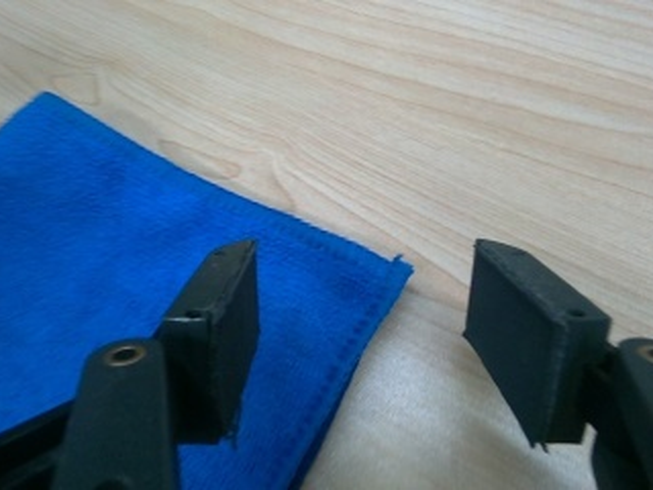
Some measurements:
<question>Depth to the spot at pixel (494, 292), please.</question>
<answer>8.5 centimeters</answer>
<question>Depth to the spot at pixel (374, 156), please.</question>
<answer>15.1 centimeters</answer>
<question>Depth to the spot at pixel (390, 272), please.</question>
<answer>12.6 centimeters</answer>
